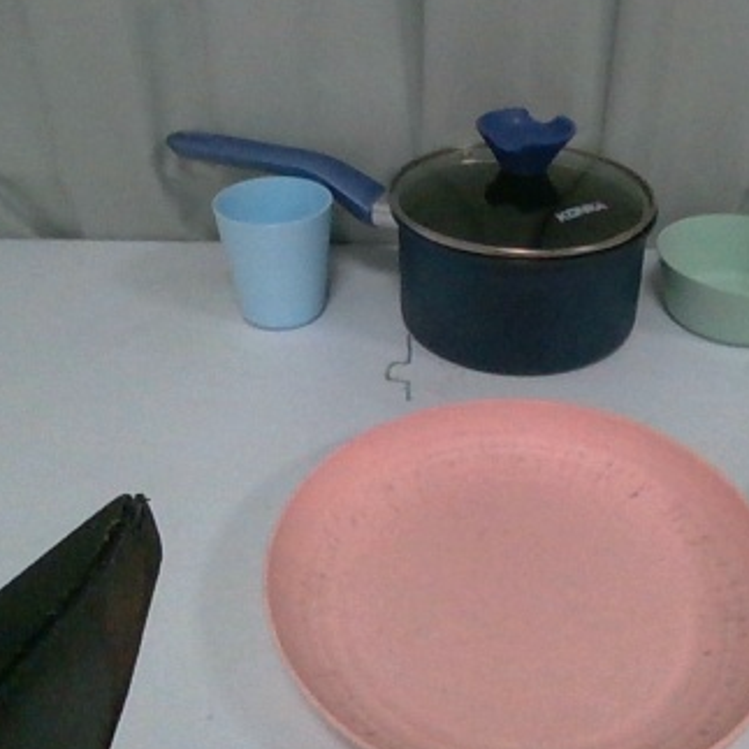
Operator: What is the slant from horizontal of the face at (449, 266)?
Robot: About 84°.
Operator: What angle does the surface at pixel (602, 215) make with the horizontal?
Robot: About 15°.
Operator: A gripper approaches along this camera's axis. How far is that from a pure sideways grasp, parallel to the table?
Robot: About 36°.
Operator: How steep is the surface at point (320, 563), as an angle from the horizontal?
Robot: About 27°.
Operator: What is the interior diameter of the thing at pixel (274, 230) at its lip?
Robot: About 6.6 centimeters.
